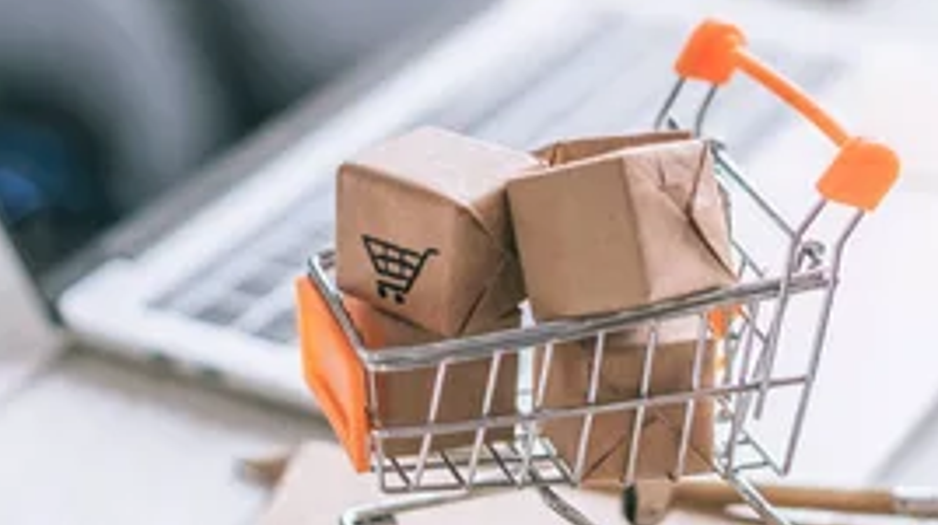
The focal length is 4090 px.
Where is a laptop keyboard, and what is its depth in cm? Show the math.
Pixel: (502, 113)
Edge pixels: (159, 309), (831, 64)
Size in pixels = √((831 - 159)² + (309 - 64)²) = 715 px
Physical size ≈ 20.7 cm
Distance from the camera = focal length × physical size / size in pixels = 4090 × 20.7 / 715 = 118.4 cm
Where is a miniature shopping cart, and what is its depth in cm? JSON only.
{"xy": [565, 435], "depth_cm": 85.0}
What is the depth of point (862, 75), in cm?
123.1
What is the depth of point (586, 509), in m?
0.931
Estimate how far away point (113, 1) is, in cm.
111.1
